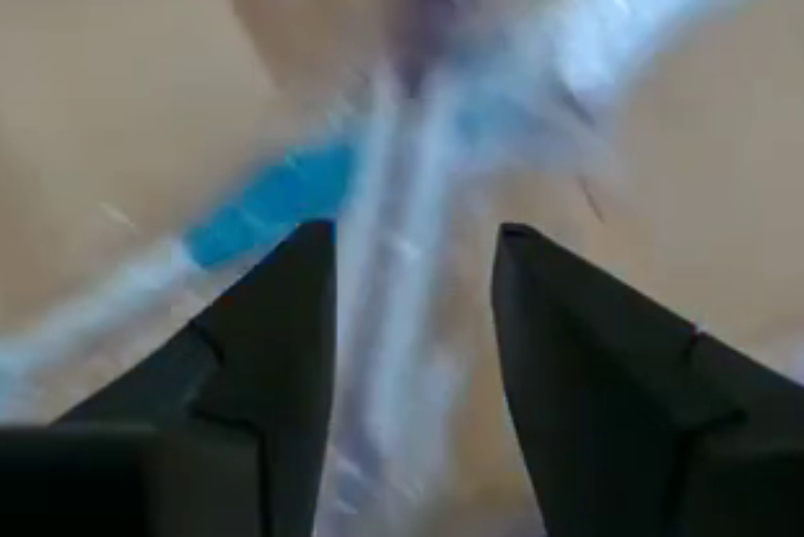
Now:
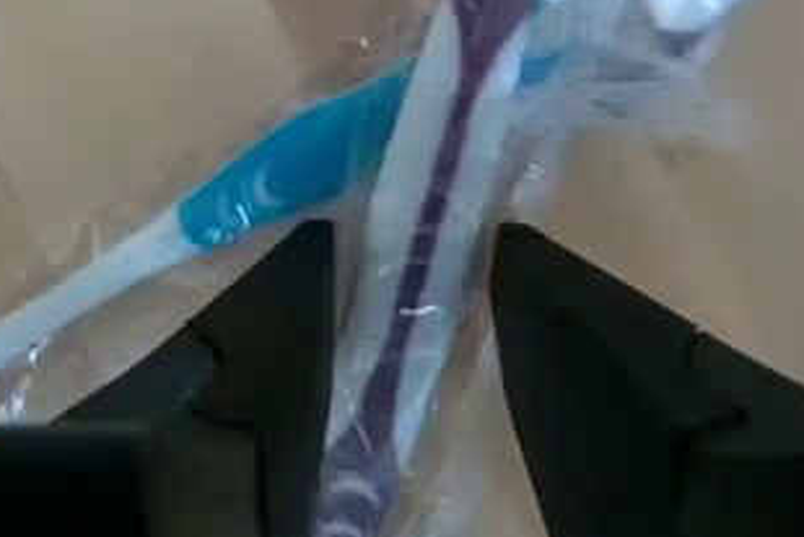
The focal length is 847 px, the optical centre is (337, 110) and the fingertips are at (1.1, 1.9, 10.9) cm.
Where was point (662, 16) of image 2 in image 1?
[572, 85]
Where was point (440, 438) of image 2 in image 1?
[413, 435]
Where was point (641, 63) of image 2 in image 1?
[557, 122]
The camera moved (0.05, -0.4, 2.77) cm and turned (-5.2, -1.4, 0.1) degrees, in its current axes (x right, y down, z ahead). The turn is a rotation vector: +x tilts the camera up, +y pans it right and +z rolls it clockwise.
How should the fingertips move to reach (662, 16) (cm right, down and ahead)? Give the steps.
Match in image 1: (572, 85)
Lens distortion: small
With the camera's turn undone = (572, 85) rotated by (5.2, 1.4, -0.1) degrees = (596, 7)
Parallax in x = 596 - 662 = -66 px
Pixels from centre = 596 - 337 = 259 px
Depth = (focal length × move right - pixels from centre × move ahead) / parallax = (847 × 0.05 - 259 × 2.77) / (-66) = (42.35 - 717.43) / (-66) = -675.08 / (-66) = 10.2 cm
Right of the camera = (x - centre x) × depth / focal length = (662 - 337) × 10.2 / 847 = 3.9 cm
Down from the camera = (y - centre y) × depth / focal length = (16 - 110) × 10.2 / 847 = -1.1 cm
Offset = (right, down, depth) - fingertips = (3.9, -1.1, 10.2) - (1.1, 1.9, 10.9) = (2.8, -3.0, -0.7) cm
Would closing now pinch that exact spot? no
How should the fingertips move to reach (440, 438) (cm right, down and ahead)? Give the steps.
Match in image 1: (413, 435)
Lens distortion: small
With the camera's turn undone = (413, 435) rotated by (5.2, 1.4, -0.1) degrees = (432, 350)
Parallax in y = 350 - 438 = -88 px
Pixels from centre = 350 - 110 = 240 px
Depth = (focal length × move down - pixels from centre × move ahead) / parallax = (847 × (-0.4) - 240 × 2.77) / (-88) = (-338.8 - 664.8) / (-88) = -1003.6 / (-88) = 11.4 cm
Right of the camera = (x - centre x) × depth / focal length = (440 - 337) × 11.4 / 847 = 1.4 cm
Down from the camera = (y - centre y) × depth / focal length = (438 - 110) × 11.4 / 847 = 4.4 cm
Offset = (right, down, depth) - fingertips = (1.4, 4.4, 11.4) - (1.1, 1.9, 10.9) = (0.3, 2.5, 0.5) cm
Would closing now pinch that exact spot? no
